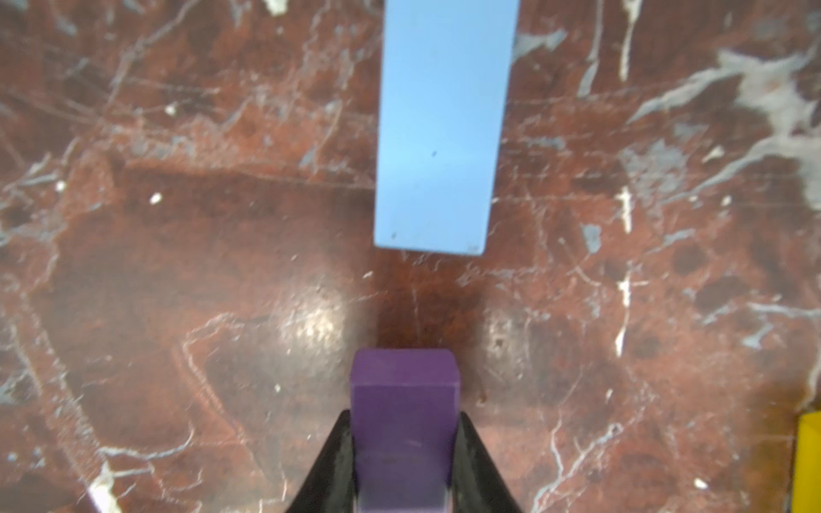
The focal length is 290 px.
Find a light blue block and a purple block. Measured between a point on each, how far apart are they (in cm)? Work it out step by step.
Light blue block: pixel (449, 39), depth ≈ 6.3 cm
Purple block: pixel (403, 381), depth ≈ 7.6 cm
Offset in the image plane ≈ 7.6 cm
Depth offset = 7.6 - 6.3 = 1.3 cm
Straight-line distance = √(offset in the image plane² + depth offset²) = √(7.6² + 1.3²) = 7.7 cm
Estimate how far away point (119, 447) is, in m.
0.117
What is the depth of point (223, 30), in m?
0.078
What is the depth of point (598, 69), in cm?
7.6
